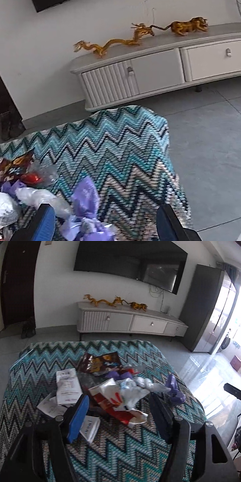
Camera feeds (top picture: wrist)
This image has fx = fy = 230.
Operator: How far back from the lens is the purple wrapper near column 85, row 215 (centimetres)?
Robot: That's 26.1 cm.
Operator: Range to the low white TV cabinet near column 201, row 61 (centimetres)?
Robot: I'd say 129.6 cm.
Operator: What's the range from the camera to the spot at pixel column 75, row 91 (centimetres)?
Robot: Depth: 162.4 cm.
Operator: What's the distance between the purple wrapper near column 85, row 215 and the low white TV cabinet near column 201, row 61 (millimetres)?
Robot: 1266 mm
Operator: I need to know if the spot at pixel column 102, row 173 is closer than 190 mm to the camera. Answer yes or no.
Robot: no
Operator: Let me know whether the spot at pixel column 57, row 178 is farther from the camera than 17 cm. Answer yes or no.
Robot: yes
